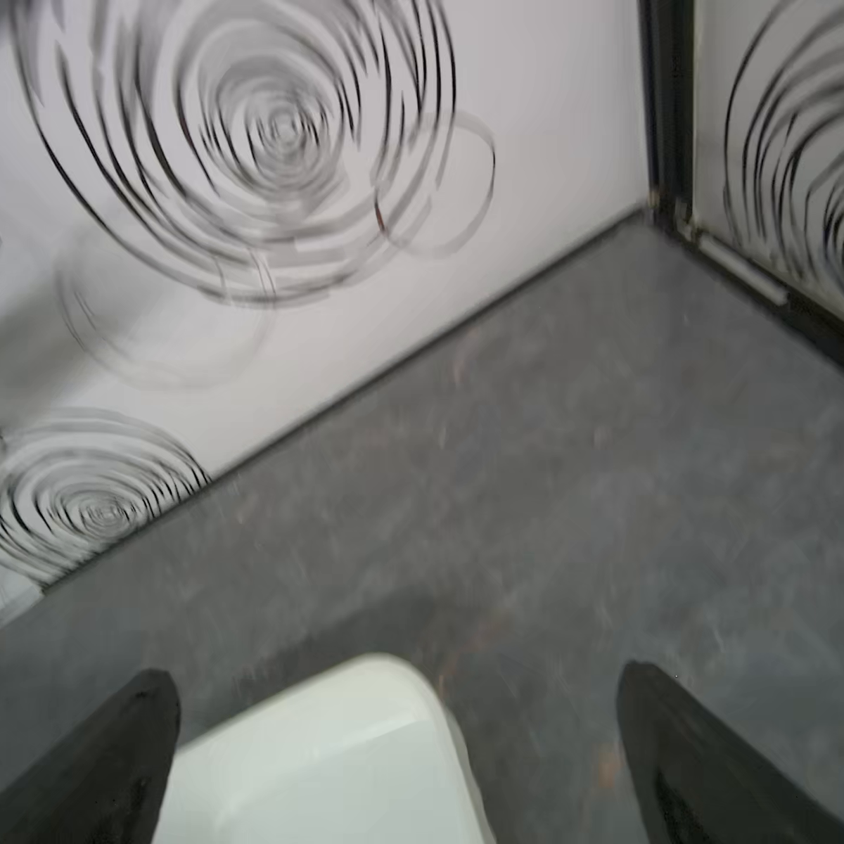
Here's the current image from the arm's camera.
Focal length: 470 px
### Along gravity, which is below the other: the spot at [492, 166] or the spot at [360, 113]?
spot at [492, 166]

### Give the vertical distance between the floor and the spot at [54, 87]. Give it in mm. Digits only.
339

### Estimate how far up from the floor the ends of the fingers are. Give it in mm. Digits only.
256

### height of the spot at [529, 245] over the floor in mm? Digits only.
18

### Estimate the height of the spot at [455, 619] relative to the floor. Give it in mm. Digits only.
0

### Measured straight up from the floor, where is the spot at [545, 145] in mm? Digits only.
96

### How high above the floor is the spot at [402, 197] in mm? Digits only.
131

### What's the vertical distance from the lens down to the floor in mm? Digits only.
352

